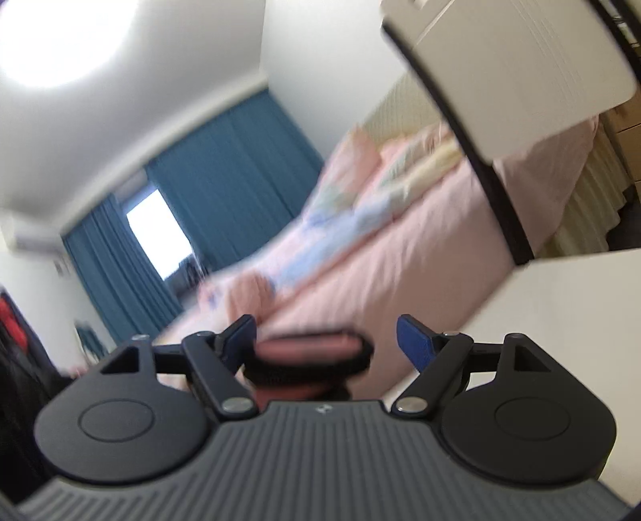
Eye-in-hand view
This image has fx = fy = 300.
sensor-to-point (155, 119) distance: 8.6ft
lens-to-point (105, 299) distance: 8.7ft
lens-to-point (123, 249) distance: 9.0ft
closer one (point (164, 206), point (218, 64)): point (218, 64)
